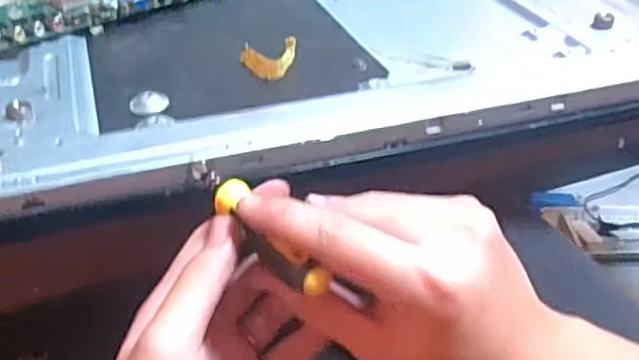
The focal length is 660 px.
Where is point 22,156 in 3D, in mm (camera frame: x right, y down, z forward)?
(-152, -12, 338)

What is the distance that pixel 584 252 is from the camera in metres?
1.333

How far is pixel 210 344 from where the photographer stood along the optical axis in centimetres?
31.5

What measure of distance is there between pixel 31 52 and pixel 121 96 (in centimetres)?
8.9

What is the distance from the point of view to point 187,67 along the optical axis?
0.436 meters

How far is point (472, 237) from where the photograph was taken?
0.258 metres

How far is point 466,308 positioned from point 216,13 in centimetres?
34.3

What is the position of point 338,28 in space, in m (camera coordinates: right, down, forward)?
(0.014, -0.112, 0.488)

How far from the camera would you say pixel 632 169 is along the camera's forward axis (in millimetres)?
1591

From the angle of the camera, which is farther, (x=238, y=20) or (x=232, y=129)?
(x=238, y=20)

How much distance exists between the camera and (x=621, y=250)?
1.305 meters

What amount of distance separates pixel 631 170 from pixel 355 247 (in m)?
1.528

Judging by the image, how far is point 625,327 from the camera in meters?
1.304

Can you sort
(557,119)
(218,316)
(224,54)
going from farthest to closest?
(224,54) → (557,119) → (218,316)

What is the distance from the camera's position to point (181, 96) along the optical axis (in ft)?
1.327

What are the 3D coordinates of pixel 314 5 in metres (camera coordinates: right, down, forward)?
(-0.004, -0.139, 0.525)

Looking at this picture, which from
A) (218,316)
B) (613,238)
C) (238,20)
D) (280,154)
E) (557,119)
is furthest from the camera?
(613,238)

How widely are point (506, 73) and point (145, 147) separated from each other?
23.4cm

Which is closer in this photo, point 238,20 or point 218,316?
point 218,316

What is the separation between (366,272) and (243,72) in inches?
8.52

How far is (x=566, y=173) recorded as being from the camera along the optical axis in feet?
5.398

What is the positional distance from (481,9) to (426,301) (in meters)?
0.329

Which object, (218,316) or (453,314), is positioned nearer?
(453,314)
